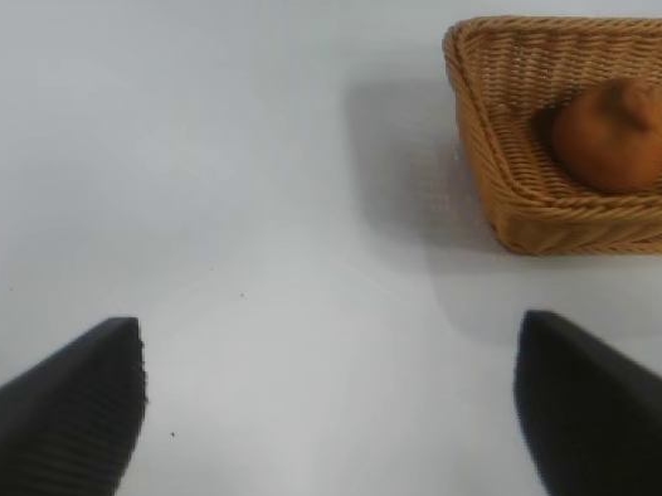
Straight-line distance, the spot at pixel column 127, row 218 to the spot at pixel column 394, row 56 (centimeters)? 28.5
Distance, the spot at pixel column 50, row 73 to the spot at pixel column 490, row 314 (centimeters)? 40.3
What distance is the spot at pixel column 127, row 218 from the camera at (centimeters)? 45.8
